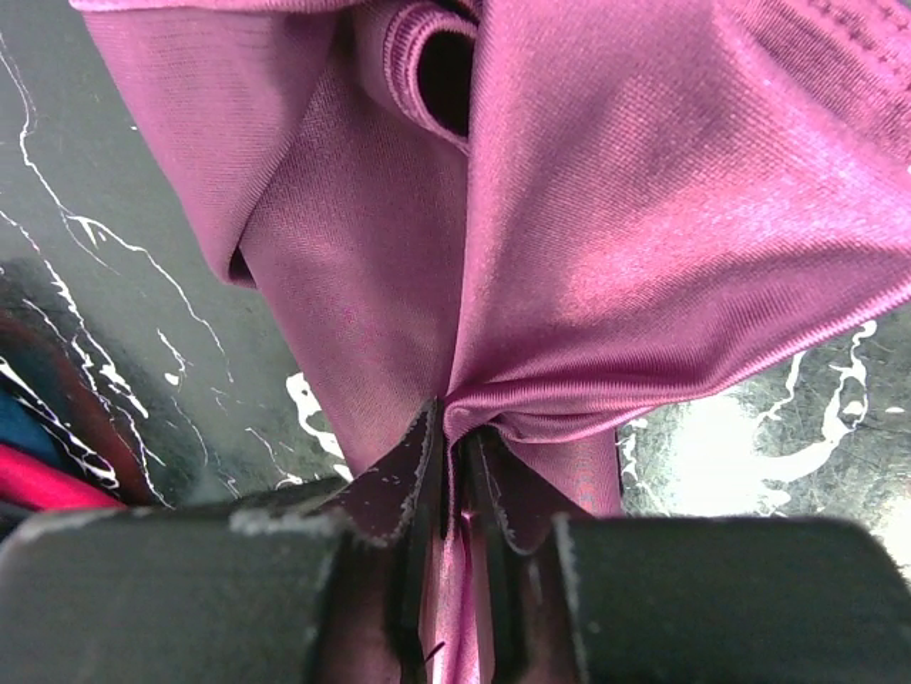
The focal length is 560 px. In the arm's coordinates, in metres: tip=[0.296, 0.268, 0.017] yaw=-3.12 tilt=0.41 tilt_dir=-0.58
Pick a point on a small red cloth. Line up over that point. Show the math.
Small red cloth: at (30, 483)
Spot straight below the gripper: (465, 399)
Gap right in the picture ≈ -0.200 m
Gap up in the picture ≈ -0.091 m
Picture right, in the arm's axes = (cos(yaw), sin(yaw)) = (cos(-3.12), sin(-3.12)) = (-1.000, -0.022)
Picture up, in the arm's axes = (-sin(yaw), cos(yaw)) = (0.022, -1.000)
Move = gap right × picture right + gap up × picture up = -0.200 × (-1.000, -0.022) + (-0.091) × (0.022, -1.000) = (0.198, 0.095) m
New position = tip + move = (0.296, 0.268) + (0.198, 0.095) = (0.494, 0.363) m
Distance to move = √(0.198² + 0.095²) = 0.220 m
Lined up before moving (within 0.02 m)? 0.220 ≥ 0.02, so no
